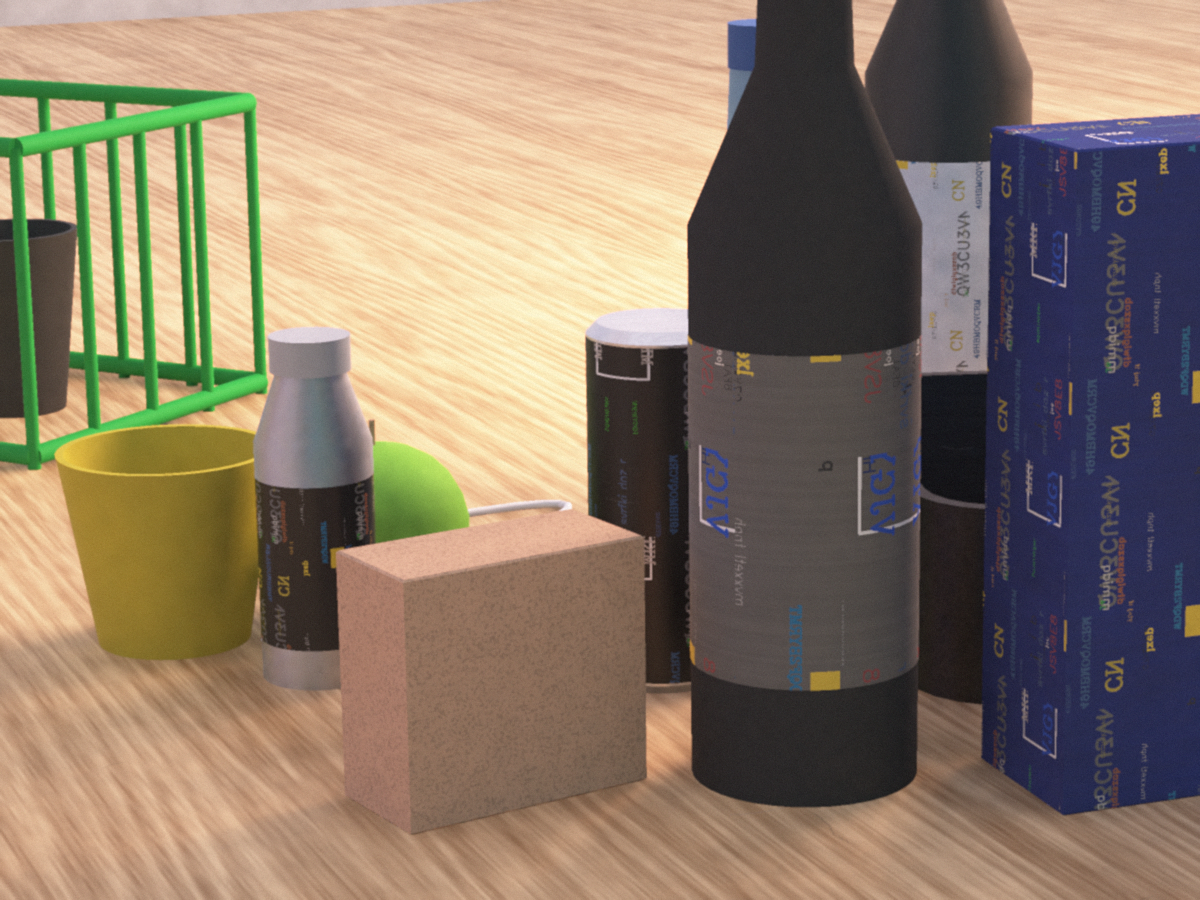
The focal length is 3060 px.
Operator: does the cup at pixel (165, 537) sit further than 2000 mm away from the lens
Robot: No
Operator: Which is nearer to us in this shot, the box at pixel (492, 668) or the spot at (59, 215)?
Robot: The box at pixel (492, 668)
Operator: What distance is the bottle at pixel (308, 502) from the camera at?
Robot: 1107 mm
